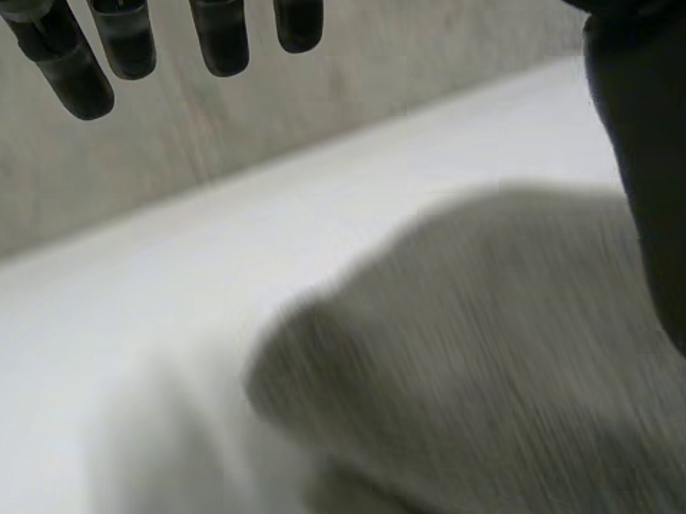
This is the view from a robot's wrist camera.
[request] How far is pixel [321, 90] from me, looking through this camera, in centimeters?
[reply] 75.1
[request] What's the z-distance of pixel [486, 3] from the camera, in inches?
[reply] 33.0
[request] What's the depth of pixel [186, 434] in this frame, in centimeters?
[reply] 29.0
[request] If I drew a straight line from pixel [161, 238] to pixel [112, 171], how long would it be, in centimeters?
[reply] 15.8
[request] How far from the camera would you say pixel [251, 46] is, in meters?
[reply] 0.692
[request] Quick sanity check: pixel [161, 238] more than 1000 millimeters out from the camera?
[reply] no
